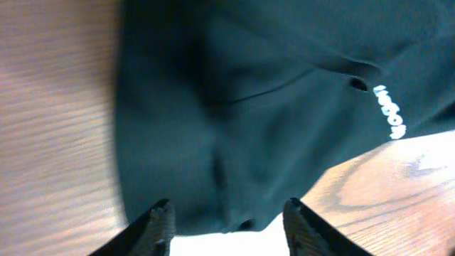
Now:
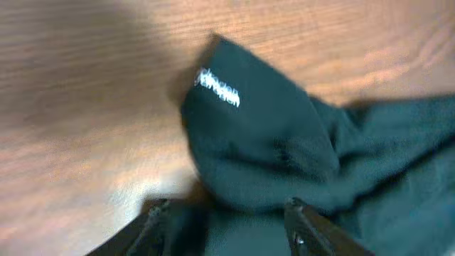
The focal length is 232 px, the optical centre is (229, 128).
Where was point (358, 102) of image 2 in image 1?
out of view
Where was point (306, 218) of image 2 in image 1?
on the gripper
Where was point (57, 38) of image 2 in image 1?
out of view
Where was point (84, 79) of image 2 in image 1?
out of view
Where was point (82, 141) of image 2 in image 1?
out of view
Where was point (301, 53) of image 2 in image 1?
out of view
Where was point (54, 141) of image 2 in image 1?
out of view
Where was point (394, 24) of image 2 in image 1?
out of view
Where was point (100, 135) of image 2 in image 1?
out of view
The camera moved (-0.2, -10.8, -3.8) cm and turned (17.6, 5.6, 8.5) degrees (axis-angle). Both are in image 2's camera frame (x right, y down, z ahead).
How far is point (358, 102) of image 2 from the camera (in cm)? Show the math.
In image 1: out of view, so can't triangulate
Depth: about 27.8 cm
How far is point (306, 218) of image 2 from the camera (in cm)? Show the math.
In image 1: it moves with the camera, so can't triangulate
Depth: about 7.3 cm
